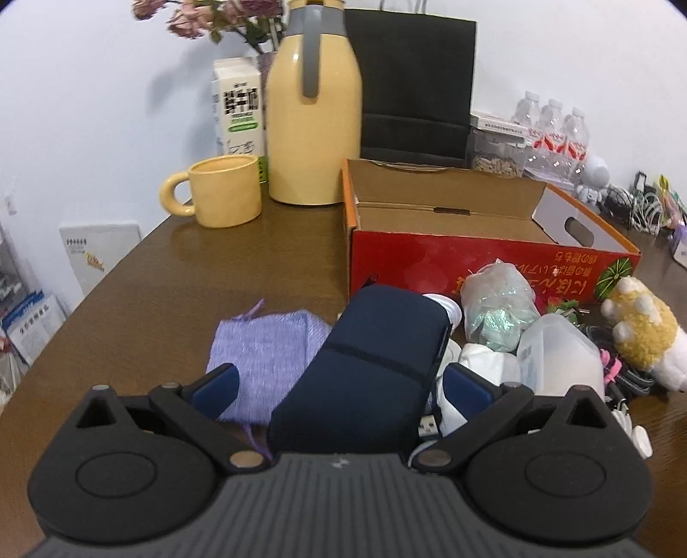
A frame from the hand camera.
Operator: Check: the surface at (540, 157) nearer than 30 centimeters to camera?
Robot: no
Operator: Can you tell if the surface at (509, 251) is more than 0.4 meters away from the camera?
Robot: no
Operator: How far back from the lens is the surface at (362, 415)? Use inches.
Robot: 6.0 inches
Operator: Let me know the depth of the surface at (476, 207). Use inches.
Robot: 17.5 inches
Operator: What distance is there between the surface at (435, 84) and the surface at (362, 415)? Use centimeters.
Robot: 52.3 centimeters
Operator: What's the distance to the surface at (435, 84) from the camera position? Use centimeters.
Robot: 44.6 centimeters
